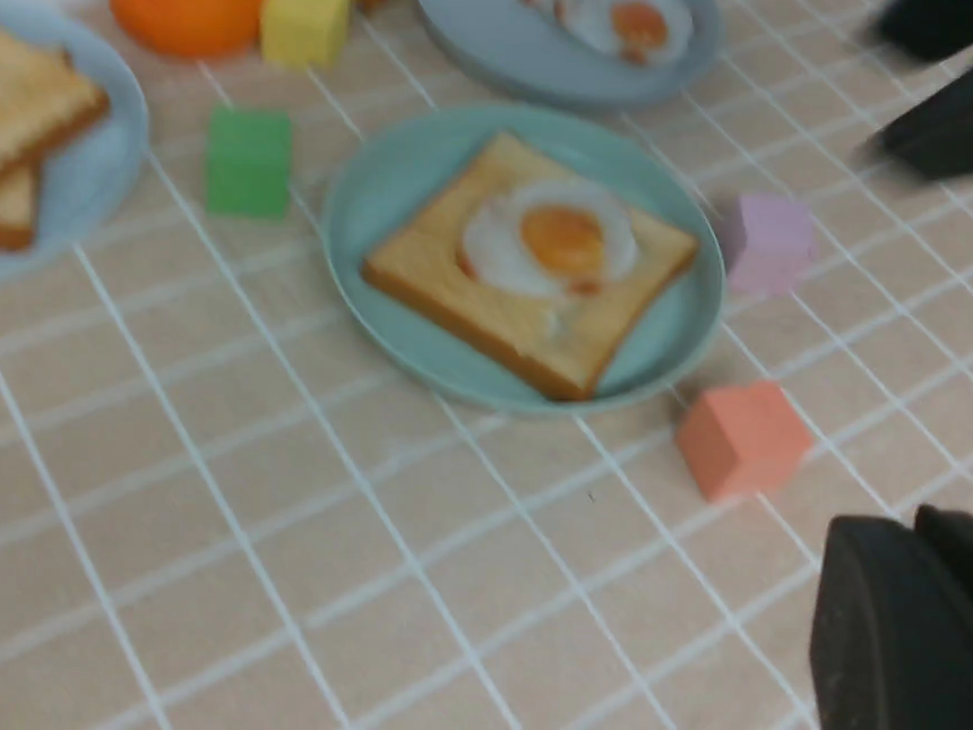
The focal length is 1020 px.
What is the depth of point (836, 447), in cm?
45.2
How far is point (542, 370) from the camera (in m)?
0.42
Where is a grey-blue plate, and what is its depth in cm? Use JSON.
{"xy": [471, 23], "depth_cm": 58.7}
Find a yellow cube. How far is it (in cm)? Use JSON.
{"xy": [303, 17], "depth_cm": 51.0}
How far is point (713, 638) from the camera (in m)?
0.38
